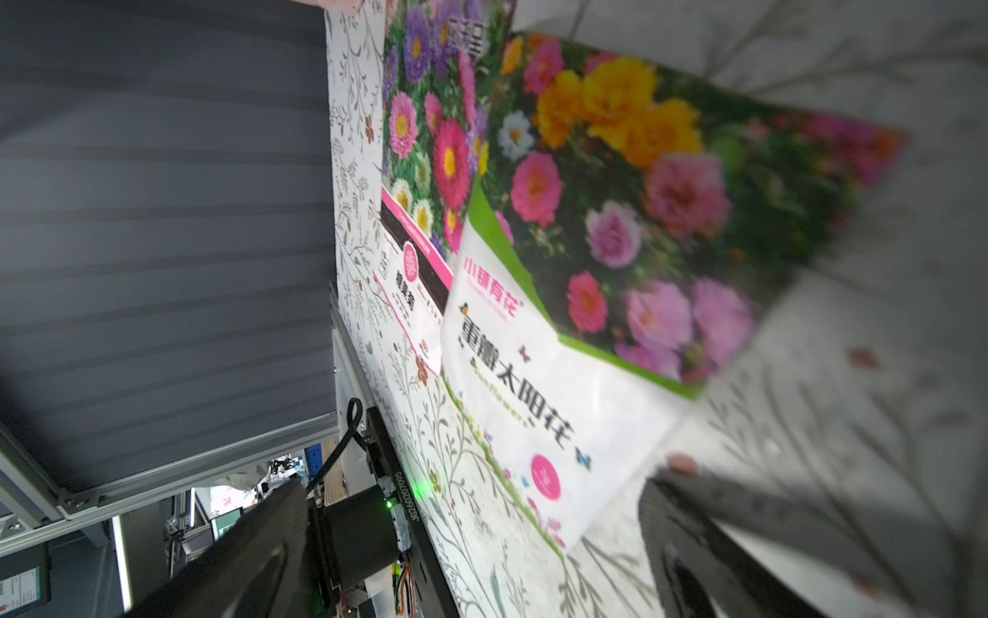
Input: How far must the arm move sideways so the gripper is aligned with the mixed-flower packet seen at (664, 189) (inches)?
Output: right: 1.6
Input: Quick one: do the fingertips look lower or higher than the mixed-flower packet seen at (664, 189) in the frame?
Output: lower
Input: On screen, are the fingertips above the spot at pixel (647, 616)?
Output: yes
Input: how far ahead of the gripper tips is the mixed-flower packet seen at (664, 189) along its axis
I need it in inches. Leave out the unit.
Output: 0.6
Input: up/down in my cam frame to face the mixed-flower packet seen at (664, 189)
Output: up
